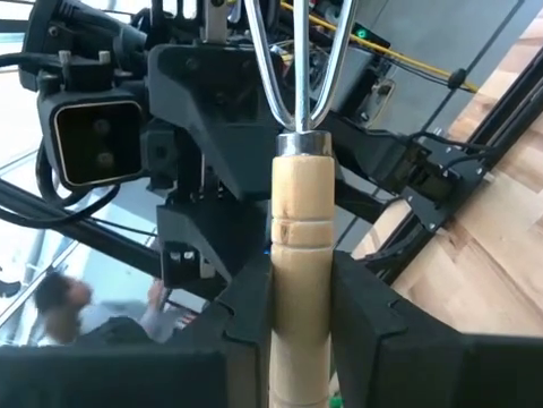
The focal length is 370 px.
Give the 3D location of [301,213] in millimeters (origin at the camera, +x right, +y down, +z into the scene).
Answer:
(8, 2, 95)

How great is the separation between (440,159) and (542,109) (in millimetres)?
145

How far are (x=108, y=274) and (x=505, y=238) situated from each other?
203.74 inches

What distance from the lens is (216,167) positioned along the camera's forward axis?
133mm

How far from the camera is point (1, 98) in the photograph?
10.782ft

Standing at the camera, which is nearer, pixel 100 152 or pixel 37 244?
pixel 100 152

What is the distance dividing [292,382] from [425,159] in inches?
21.56

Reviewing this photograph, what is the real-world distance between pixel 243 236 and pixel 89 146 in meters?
0.096

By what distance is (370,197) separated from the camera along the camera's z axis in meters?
1.141

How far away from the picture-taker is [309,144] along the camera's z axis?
0.096 m

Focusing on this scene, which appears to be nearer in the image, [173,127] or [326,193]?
[326,193]

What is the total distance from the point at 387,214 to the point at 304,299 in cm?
70.8

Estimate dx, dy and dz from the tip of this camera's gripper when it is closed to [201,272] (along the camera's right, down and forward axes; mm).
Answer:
(-52, 24, 123)

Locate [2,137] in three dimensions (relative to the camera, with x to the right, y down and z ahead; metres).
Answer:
(-2.493, -0.614, 3.293)

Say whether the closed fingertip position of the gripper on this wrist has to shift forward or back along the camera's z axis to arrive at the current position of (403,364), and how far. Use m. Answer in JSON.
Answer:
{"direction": "back", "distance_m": 0.052}

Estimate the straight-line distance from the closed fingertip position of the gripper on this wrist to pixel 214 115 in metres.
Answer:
0.074

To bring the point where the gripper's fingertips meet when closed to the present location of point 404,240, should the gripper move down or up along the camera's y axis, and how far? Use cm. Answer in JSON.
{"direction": "down", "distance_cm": 4.3}

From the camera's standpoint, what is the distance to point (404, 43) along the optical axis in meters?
3.726

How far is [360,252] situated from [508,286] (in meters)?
0.375

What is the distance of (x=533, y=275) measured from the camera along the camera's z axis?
0.415 metres

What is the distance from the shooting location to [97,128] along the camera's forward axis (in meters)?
0.187

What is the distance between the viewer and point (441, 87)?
259.6 centimetres

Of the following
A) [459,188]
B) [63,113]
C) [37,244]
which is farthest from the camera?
[37,244]

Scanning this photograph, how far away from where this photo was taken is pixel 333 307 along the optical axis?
0.302 feet

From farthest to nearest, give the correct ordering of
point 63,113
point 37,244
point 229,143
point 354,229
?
point 37,244 → point 354,229 → point 63,113 → point 229,143

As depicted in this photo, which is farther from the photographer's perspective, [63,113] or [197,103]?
[63,113]

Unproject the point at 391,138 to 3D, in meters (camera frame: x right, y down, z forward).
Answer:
(0.181, -0.098, 0.557)
